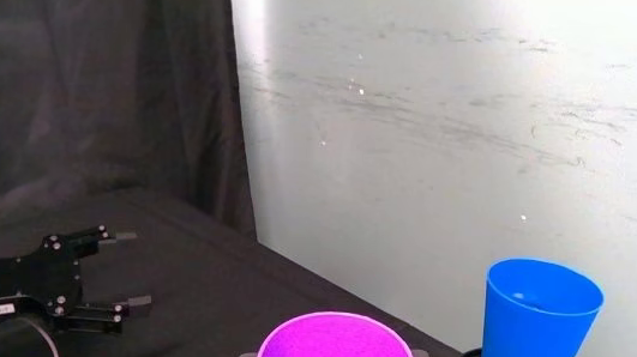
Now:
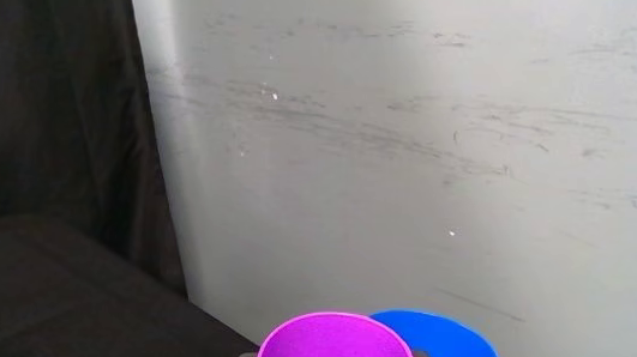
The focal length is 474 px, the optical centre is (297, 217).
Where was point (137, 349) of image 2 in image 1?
[262, 296]
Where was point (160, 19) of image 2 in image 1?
[253, 20]
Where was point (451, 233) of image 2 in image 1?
[523, 216]
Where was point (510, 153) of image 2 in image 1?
[584, 147]
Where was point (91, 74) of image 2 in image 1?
[196, 67]
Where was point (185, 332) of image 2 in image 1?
[299, 286]
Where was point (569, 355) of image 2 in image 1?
[629, 329]
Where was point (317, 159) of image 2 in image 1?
[397, 149]
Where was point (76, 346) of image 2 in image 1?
[211, 291]
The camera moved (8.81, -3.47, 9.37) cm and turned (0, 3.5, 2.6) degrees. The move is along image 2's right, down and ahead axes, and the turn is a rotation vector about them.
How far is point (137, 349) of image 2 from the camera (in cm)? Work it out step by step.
Match in image 1: (262, 296)
Lens distortion: small
With the camera's turn undone = (262, 296) rotated by (0, -3.5, -2.6) degrees = (236, 299)
Shift in x = 236 - 137 = 99 px
Pixels from centre = 236 - 297 = -61 px
Depth = (focal length * move right - pixels from centre * move ahead) / shift = (474 * 8.81 - (-61) * 9.37) / 99 = (4175.94 - (-571.57)) / 99 = 4747.51 / 99 = 48.0 cm
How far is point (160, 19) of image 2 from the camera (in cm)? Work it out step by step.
Match in image 1: (253, 20)
Lens distortion: small
With the camera's turn undone = (253, 20) rotated by (0, -3.5, -2.6) degrees = (215, 21)
Shift in x = 215 - 160 = 55 px
Pixels from centre = 215 - 297 = -82 px
Depth = (focal length * move right - pixels from centre * move ahead) / shift = (474 * 8.81 - (-82) * 9.37) / 55 = (4175.94 - (-768.34)) / 55 = 4944.28 / 55 = 89.9 cm
